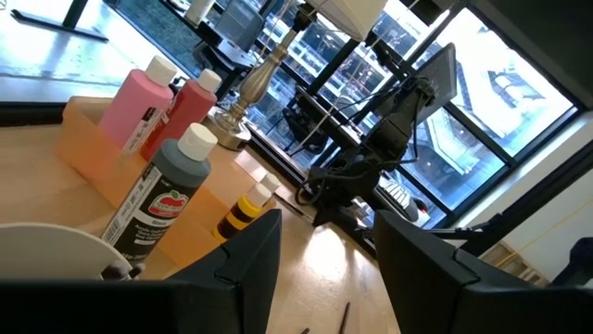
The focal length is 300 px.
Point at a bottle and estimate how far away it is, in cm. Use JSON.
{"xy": [173, 175], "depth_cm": 25.5}
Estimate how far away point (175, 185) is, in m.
0.26
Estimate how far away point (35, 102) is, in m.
0.35
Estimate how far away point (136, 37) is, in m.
3.44
